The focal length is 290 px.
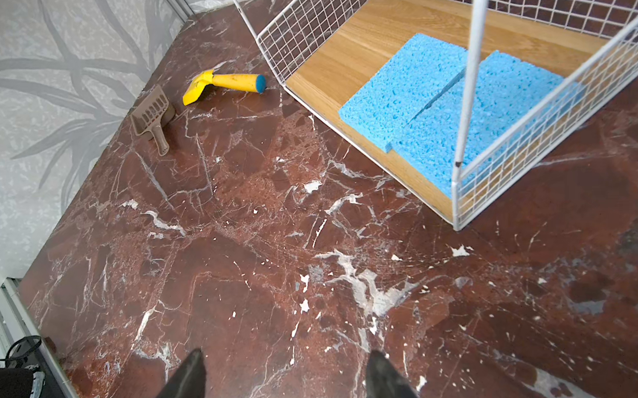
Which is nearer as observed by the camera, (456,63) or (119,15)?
(456,63)

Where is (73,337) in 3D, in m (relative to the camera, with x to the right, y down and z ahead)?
(-0.364, 0.193, 0.381)

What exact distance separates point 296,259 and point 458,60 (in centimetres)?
24.5

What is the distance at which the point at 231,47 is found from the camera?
548 millimetres

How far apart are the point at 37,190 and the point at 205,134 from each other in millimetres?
437

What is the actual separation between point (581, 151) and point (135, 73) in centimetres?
83.5

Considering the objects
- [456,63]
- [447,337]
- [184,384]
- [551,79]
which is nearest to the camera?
[184,384]

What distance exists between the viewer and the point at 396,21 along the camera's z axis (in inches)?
15.04

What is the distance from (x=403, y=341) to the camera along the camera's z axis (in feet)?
0.791

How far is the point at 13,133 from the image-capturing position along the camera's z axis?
0.501 m

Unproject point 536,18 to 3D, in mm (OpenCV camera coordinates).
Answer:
(212, -169, 319)

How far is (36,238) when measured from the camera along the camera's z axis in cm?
55.9

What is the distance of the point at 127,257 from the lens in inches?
16.02

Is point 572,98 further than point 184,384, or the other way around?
point 572,98

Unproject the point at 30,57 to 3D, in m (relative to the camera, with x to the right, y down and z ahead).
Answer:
(-0.578, -0.267, 0.504)

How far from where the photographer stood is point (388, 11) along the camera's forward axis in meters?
0.396

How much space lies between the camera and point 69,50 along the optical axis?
55.5cm

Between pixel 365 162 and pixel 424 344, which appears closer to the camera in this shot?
pixel 424 344

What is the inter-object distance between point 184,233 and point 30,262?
0.489 m

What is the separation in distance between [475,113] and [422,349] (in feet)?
0.625

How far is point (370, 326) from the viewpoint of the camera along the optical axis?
0.833ft

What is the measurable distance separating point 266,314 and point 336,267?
8.5 cm

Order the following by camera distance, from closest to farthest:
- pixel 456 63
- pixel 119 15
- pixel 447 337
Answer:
pixel 447 337 < pixel 456 63 < pixel 119 15
